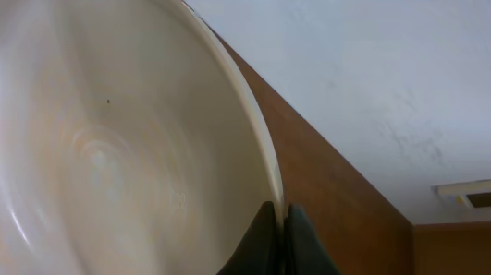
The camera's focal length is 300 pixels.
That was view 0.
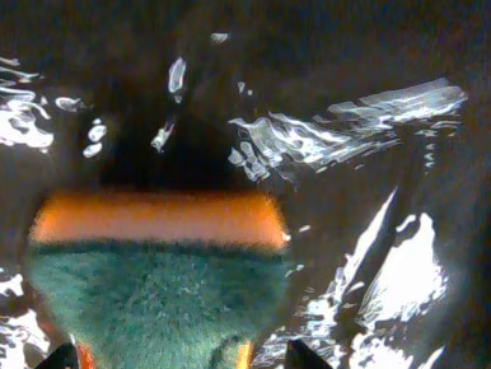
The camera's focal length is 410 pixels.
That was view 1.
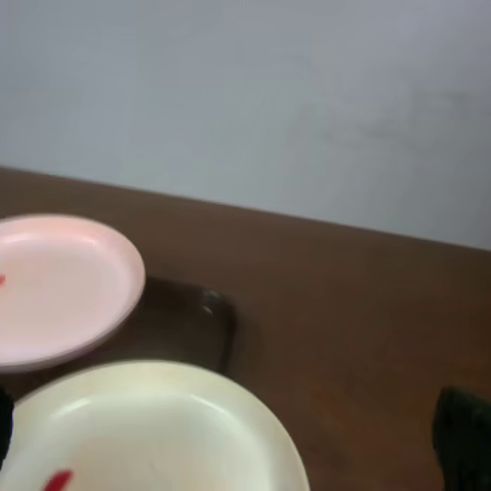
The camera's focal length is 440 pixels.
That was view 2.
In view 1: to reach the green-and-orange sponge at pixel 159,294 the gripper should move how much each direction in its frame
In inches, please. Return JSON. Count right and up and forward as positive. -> {"right_in": -0.2, "up_in": 0.7, "forward_in": 0.1}
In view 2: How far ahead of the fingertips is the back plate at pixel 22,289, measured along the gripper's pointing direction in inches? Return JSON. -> {"value_in": 10.4}
